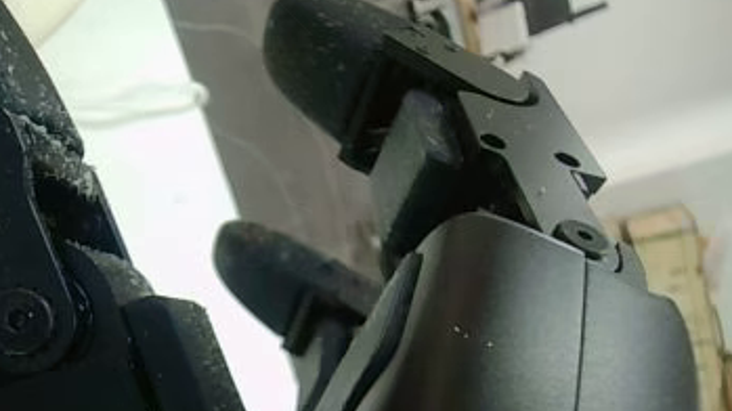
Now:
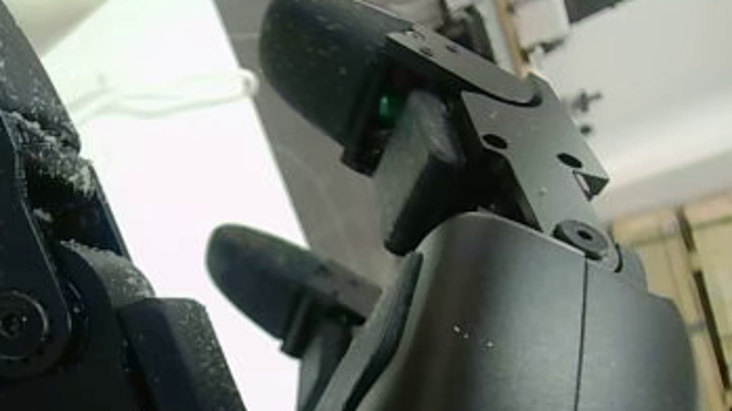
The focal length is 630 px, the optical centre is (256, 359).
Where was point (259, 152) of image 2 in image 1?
[207, 161]
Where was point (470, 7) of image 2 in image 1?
[436, 12]
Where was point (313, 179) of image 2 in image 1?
[276, 180]
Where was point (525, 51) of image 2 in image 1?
[486, 59]
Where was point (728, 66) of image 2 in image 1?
[677, 87]
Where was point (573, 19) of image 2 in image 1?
[533, 32]
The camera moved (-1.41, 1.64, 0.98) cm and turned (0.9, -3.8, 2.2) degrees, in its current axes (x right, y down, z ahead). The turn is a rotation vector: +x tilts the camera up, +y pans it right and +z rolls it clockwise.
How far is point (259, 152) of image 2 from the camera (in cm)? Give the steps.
Match in image 1: (207, 161)
Lens distortion: small
With the camera's turn undone = (207, 161) rotated by (-0.9, 3.8, -2.2) degrees = (242, 174)
Shift in y = 174 - 152 = 22 px
Pixels from centre = 174 - 359 = -185 px
Depth = (focal length * move down - pixels from centre * move ahead) / shift = (630 * 1.64 - (-185) * 0.98) / 22 = (1033.2 - (-181.3)) / 22 = 1214.5 / 22 = 55.2 cm
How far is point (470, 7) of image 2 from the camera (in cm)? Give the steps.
Match in image 1: (436, 12)
Lens distortion: small
With the camera's turn undone = (436, 12) rotated by (-0.9, 3.8, -2.2) degrees = (467, 10)
Shift in x = 467 - 470 = -3 px, too small to triangulate
Depth: about 324.6 cm
